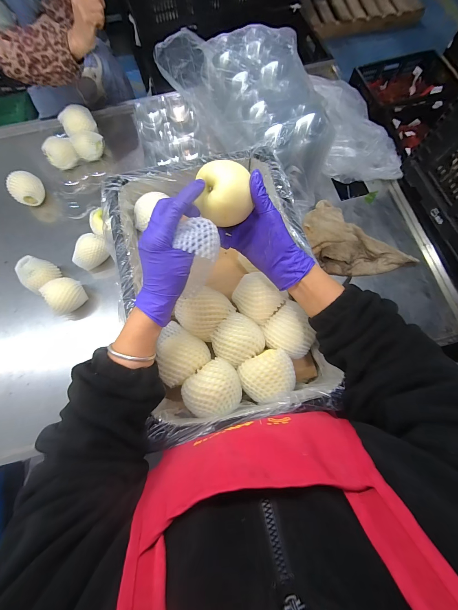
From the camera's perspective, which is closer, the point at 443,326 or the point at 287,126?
the point at 287,126

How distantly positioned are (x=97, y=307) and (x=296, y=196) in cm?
67.0

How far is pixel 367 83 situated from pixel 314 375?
203.4 centimetres

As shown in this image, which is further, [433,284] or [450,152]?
[433,284]

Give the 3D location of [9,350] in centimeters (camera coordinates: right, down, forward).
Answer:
(-59.9, 12.4, 66.8)

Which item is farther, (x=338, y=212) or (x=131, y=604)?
(x=338, y=212)

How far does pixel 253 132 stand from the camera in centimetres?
60.4

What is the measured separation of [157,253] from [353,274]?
60.2cm

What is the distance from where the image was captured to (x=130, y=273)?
16.37 inches

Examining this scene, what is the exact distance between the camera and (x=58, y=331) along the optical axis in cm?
68.9

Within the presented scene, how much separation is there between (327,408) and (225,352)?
0.174 meters

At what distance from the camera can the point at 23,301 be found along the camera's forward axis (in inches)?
27.92

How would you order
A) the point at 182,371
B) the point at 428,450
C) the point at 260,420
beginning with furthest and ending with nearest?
the point at 182,371
the point at 260,420
the point at 428,450

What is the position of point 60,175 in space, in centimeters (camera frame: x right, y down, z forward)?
(-54.3, -42.0, 79.1)

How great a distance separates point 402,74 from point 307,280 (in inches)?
87.02

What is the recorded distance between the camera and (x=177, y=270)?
315 mm

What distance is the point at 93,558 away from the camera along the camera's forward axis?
0.181 metres

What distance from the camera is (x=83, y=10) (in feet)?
1.803

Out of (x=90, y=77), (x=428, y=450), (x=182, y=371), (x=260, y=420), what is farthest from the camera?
(x=90, y=77)

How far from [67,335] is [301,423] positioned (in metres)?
0.686

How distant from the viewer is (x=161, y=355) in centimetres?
40.1

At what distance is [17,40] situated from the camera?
60.0 centimetres

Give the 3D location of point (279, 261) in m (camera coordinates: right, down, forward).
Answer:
(0.073, -0.063, 0.351)
